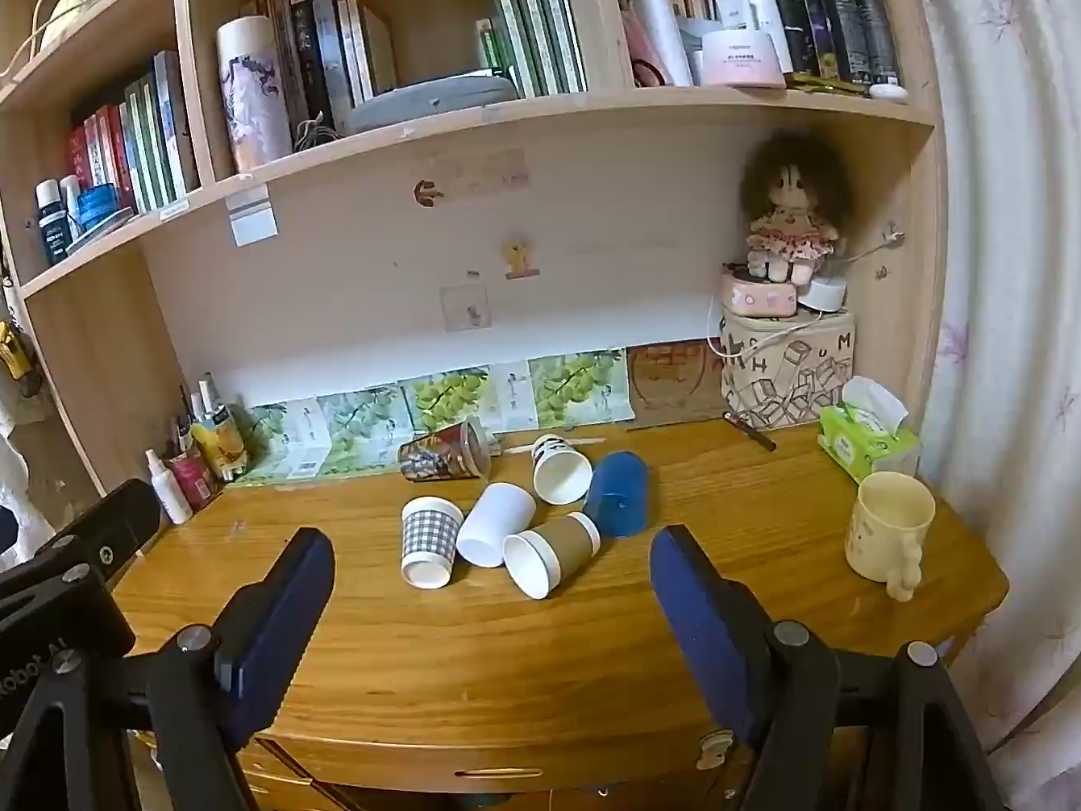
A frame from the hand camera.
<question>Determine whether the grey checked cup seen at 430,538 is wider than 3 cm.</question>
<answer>yes</answer>
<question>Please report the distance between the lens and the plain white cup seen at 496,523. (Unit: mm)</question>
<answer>That's 523 mm.</answer>
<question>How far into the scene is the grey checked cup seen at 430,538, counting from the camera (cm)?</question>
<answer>Close to 50.5 cm.</answer>
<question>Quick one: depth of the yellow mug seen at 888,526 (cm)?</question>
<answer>That's 33.9 cm.</answer>
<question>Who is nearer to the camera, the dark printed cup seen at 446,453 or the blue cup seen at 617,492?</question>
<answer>Should be the blue cup.</answer>
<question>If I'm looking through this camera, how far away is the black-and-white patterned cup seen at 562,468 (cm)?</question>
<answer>The black-and-white patterned cup seen at 562,468 sits about 60.2 cm away.</answer>
